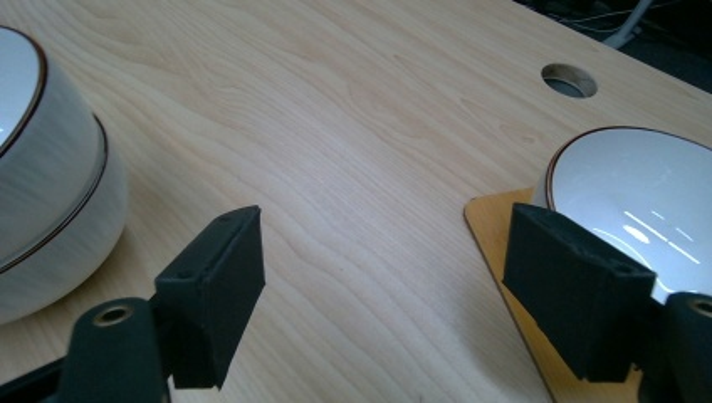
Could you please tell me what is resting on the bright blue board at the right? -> The board is tan, with a white bowl on it.
Could you tell me how far apart the small white bowl at [645, 193] and the spot at [633, 247] really are? -> 30 mm
Is the spot at [329, 185] set back farther from the camera than the spot at [351, 333]? -> yes
camera to the small white bowl at [645, 193] distance pls -> 195 mm
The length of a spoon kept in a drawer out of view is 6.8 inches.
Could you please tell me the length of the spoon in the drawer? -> The spoon in the drawer is 6.8 inches long.
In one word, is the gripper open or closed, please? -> Open
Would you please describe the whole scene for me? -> A light wood-grain table holds stacked white bowls with dark brown rims on the left and another white bowl on a tan board on the right. Two dark gripper fingers reach in from the bottom of the view. There is a round hole in the tabletop near the upper right, and a cable is visible beyond the table's edge.
